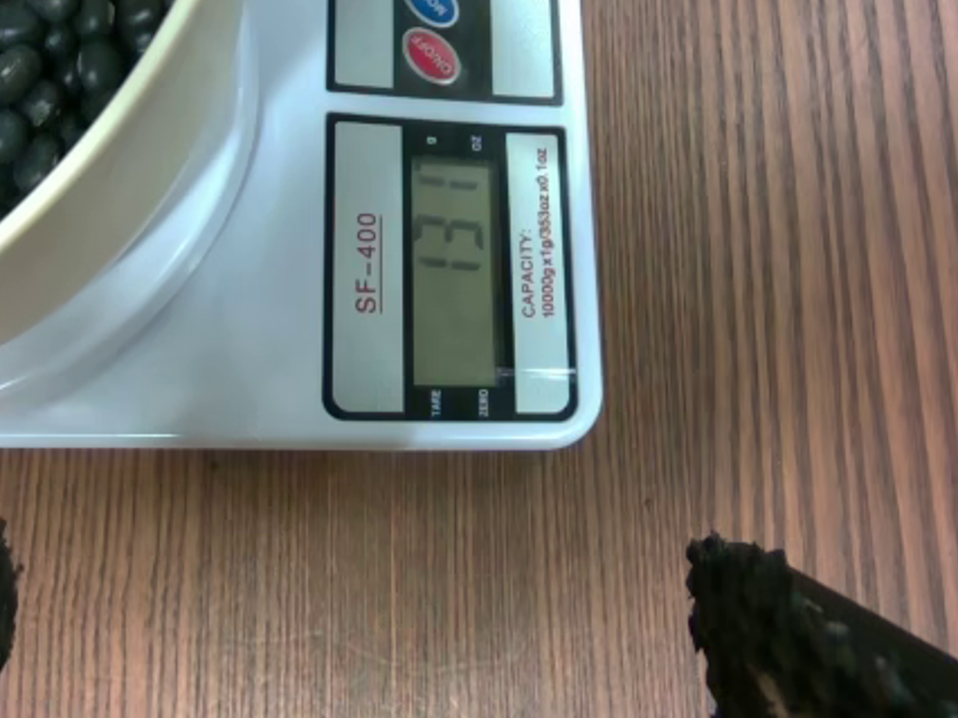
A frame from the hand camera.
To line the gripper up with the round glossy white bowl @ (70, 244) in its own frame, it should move 3.4 cm to the left and 4.2 cm up.
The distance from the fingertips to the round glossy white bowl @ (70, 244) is 5.5 cm.
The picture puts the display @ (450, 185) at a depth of 16.4 cm.
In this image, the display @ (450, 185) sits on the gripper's right.
